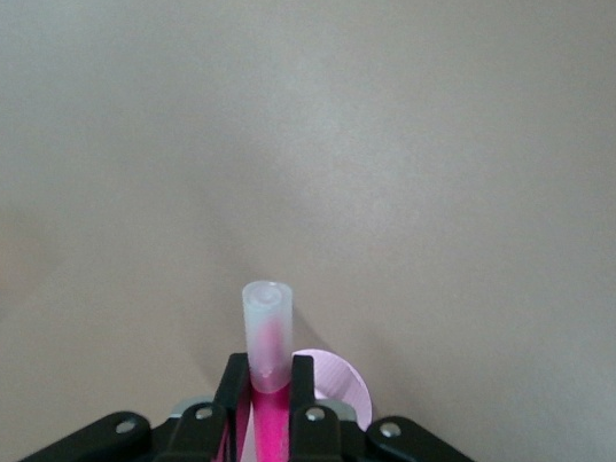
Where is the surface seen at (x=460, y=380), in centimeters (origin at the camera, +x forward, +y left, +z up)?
(29.4, -10.0, -9.8)

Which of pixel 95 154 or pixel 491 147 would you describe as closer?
pixel 491 147

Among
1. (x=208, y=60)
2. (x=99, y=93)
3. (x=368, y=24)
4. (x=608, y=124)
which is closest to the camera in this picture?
(x=608, y=124)

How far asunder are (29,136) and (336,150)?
28.9 centimetres

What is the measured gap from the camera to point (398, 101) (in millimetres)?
320

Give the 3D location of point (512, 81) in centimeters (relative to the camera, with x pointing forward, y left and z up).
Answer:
(30.2, -13.8, 10.1)

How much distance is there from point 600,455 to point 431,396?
102mm

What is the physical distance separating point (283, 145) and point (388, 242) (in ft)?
0.354

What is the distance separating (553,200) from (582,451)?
6.15 inches

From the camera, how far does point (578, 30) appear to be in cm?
29.5

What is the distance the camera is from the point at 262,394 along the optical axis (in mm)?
154

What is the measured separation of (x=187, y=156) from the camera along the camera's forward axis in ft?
1.177

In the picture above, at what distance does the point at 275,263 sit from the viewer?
1.092ft

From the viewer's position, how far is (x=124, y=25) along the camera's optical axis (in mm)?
386

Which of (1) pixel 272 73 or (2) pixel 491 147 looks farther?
(1) pixel 272 73

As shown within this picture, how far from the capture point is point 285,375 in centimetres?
15.2

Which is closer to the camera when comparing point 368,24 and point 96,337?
point 368,24

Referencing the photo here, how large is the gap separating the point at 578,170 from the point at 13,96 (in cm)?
47.7

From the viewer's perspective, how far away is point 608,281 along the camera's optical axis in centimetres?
27.8

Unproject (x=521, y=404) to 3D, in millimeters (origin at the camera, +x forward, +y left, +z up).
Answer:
(284, -136, -110)

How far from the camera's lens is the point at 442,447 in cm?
10.4

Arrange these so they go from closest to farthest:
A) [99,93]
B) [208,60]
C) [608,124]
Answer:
[608,124]
[208,60]
[99,93]

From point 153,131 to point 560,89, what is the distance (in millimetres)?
305
